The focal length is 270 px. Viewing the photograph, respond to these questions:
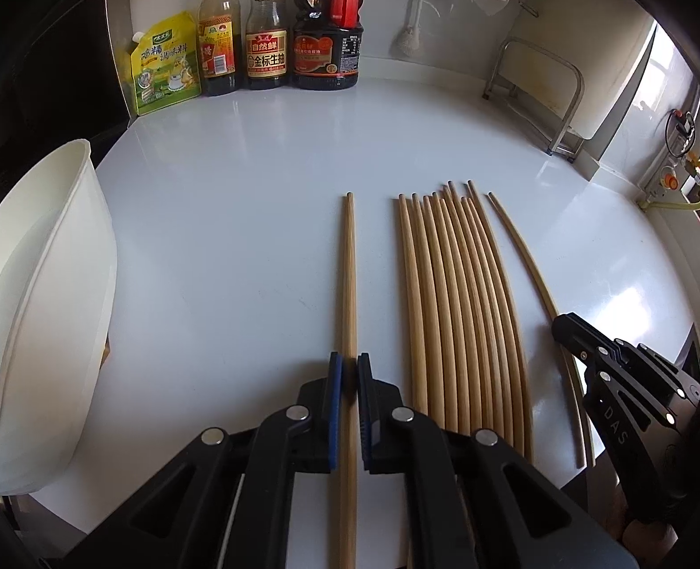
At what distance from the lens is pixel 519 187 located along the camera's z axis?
235mm

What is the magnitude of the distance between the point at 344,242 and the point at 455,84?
19.03 inches

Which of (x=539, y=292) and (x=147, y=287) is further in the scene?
(x=539, y=292)

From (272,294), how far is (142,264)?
0.336 ft

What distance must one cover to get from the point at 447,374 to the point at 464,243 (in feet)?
0.301

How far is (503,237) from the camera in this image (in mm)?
189

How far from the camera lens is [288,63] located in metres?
0.300

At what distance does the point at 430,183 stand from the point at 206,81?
1.229 ft

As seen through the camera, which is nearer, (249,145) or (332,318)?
(332,318)

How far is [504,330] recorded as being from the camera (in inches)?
5.61

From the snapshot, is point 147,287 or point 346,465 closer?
point 346,465

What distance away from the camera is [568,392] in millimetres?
126

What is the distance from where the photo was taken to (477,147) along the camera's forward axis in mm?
268

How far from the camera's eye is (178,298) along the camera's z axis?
0.138 metres

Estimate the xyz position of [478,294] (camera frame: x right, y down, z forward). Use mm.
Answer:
(79, 6, 154)

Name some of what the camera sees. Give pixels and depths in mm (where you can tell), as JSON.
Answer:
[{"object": "white counter", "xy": [243, 182], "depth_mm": 194}, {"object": "sauce bottles", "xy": [265, 49]}, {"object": "white tub", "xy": [53, 306]}]

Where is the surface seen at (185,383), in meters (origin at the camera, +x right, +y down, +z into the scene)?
(-0.085, 0.050, 0.114)

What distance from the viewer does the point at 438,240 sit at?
174 mm
